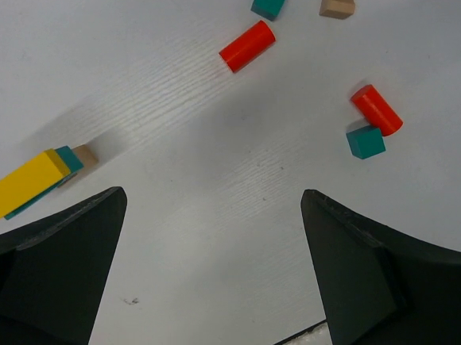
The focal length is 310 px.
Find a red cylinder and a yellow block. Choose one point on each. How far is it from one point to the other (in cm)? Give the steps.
Red cylinder: pixel (252, 44), depth: about 28.0 cm
Yellow block: pixel (47, 168), depth: about 24.0 cm
Gap in the image plane: about 19.8 cm
Depth gap = 28.0 - 24.0 = 4.0 cm
Distance = sqrt(gap in the image plane^2 + depth gap^2) = sqrt(19.8^2 + 4.0^2) = 20.2 cm
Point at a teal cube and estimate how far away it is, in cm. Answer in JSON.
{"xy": [269, 0], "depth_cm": 27.2}
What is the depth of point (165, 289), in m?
0.361
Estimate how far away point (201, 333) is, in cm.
37.4
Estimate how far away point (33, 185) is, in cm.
24.2
